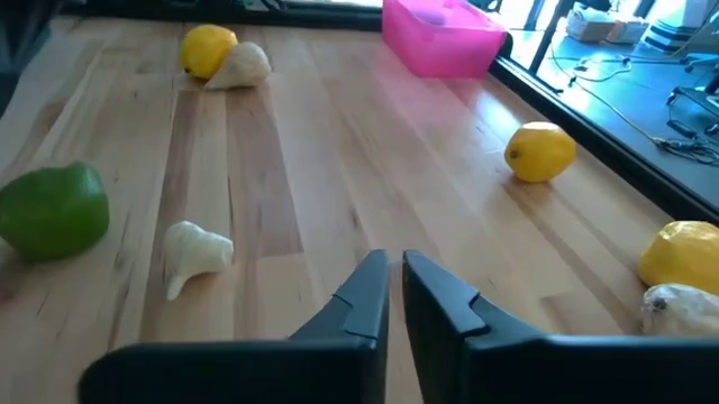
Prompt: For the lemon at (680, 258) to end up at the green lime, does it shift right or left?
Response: Left

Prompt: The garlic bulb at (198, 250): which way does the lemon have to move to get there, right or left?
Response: Left

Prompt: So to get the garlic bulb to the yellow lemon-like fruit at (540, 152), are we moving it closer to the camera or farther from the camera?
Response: Farther

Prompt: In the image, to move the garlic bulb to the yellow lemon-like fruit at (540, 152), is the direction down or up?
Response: Up

